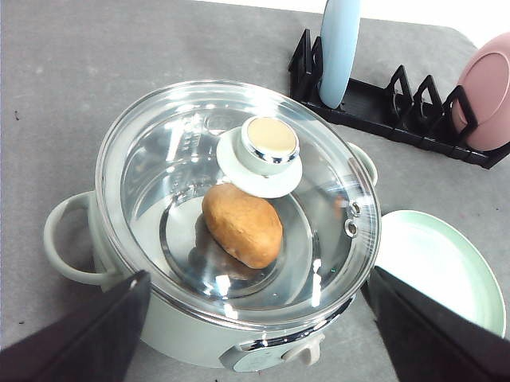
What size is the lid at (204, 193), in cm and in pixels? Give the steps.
Real size ≈ 23.7 cm
Endpoints: (98, 158), (375, 251)
Size in pixels = √((375 - 98)² + (251 - 158)²) = 292 px
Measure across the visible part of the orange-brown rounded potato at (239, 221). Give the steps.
Real size ≈ 8.9 cm
Endpoints: (204, 198), (279, 248)
Size in pixels = √((279 - 204)² + (248 - 198)²) = 90 px
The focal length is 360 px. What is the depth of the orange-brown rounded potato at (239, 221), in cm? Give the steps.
Depth = focal length × real size / size in pixels = 360 × 8.9 / 90 = 35.6 cm
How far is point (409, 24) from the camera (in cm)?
96.6
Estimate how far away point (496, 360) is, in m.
0.072
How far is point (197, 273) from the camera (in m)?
0.358
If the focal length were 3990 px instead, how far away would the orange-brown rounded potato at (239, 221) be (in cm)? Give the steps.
Depth = focal length × real size / size in pixels = 3990 × 8.9 / 90 = 394.6 cm
